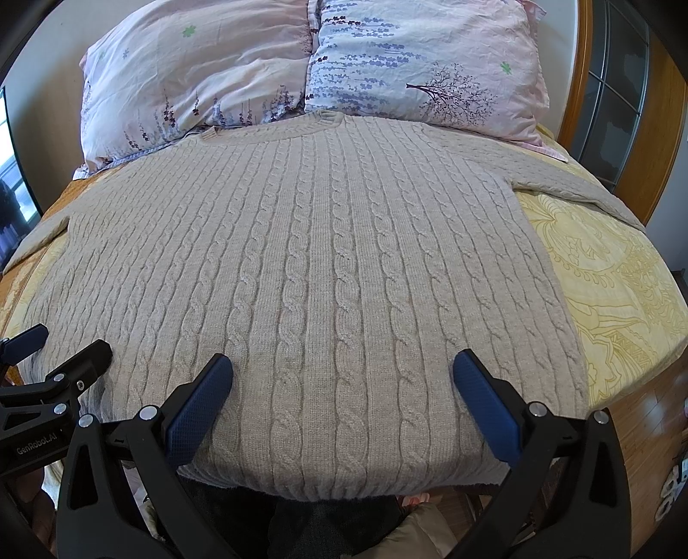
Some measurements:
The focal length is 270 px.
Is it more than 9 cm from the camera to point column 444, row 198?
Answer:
yes
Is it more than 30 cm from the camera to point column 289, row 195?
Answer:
no
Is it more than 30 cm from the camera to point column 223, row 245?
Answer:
no
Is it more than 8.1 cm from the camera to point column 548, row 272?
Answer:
yes
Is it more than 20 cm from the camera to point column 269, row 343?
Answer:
no
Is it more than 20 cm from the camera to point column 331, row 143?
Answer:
yes
